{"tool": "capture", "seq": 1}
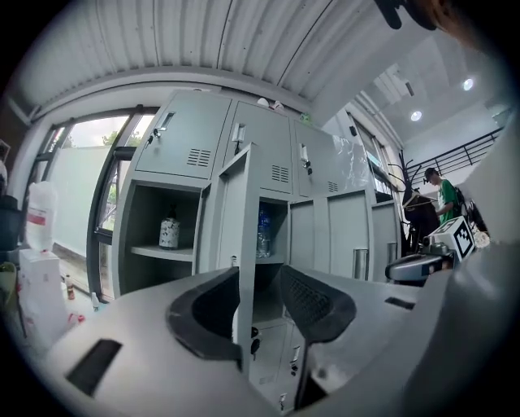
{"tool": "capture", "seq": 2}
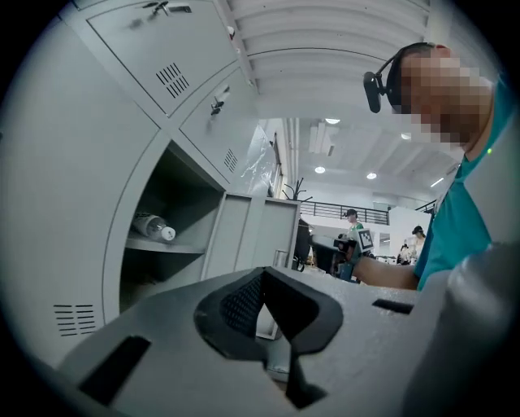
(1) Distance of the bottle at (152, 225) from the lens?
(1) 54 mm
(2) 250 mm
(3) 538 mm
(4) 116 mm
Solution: 2
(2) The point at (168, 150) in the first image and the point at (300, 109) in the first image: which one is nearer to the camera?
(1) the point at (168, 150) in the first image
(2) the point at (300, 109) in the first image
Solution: 1
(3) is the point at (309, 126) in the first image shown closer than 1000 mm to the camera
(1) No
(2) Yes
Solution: 2
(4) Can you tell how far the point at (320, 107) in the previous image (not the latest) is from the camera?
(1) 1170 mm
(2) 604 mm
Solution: 1
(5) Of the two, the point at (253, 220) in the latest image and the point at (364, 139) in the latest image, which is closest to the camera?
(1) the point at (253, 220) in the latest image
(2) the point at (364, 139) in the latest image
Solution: 1
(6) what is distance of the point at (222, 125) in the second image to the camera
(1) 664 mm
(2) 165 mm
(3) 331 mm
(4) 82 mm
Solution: 3
